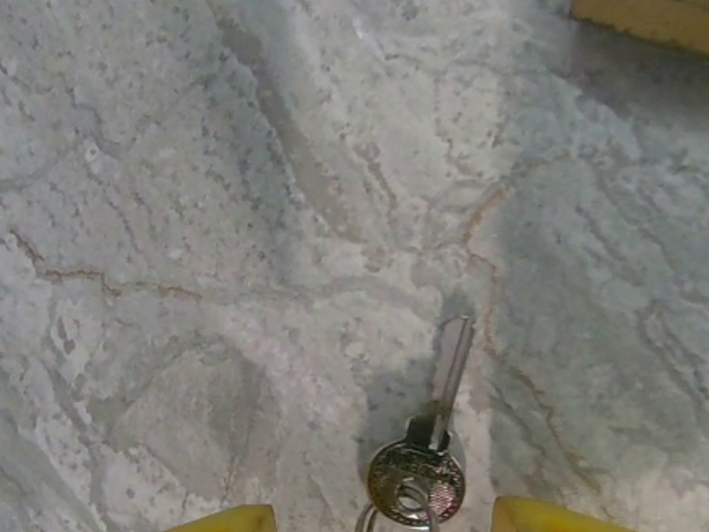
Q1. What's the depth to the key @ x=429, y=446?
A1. 0.098 meters.

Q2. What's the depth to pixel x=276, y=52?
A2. 0.111 meters.

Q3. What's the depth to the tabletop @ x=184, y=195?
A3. 0.117 meters.

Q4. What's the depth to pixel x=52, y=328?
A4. 0.127 meters.

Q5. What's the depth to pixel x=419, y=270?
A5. 0.101 meters.

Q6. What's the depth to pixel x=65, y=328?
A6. 0.126 meters.

